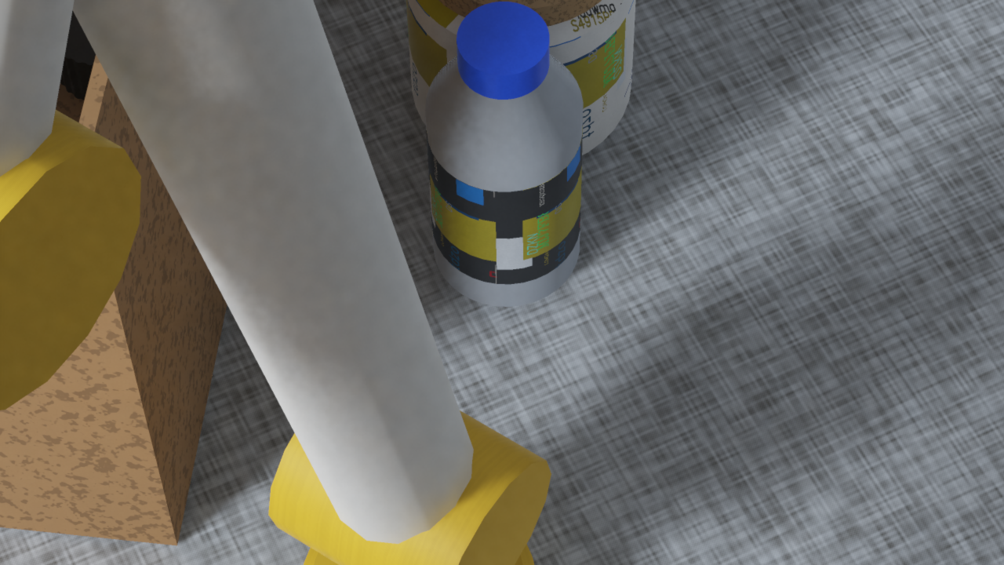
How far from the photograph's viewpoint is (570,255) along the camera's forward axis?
0.951 metres

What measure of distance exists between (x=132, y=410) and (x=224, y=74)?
0.324m

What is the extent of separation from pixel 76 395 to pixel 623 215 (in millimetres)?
238

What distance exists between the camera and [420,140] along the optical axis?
0.994m

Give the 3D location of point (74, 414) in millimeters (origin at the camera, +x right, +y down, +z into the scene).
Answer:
(-133, 41, 835)

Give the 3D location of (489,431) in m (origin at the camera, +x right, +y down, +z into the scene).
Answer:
(-0.004, 0.044, 0.801)

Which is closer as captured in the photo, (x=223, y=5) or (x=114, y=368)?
(x=223, y=5)

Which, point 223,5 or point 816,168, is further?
point 816,168

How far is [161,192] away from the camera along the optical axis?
32.40 inches

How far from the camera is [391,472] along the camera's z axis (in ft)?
2.388

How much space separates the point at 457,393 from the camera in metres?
0.936

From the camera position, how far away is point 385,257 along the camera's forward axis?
63.3cm

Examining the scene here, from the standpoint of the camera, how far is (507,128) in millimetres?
876

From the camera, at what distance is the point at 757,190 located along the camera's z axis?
981 millimetres

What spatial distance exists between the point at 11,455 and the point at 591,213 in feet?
0.772

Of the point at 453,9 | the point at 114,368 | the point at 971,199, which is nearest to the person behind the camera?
the point at 114,368

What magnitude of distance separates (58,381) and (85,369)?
14 mm

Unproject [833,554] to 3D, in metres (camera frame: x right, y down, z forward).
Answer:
(0.111, 0.091, 0.902)

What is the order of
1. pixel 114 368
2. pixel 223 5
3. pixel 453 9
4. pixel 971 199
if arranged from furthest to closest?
pixel 971 199 > pixel 453 9 > pixel 114 368 > pixel 223 5

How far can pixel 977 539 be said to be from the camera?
90.4 centimetres

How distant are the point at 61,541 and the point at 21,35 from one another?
0.466 m

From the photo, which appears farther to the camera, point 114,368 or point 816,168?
point 816,168

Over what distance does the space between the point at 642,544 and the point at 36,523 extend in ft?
0.668
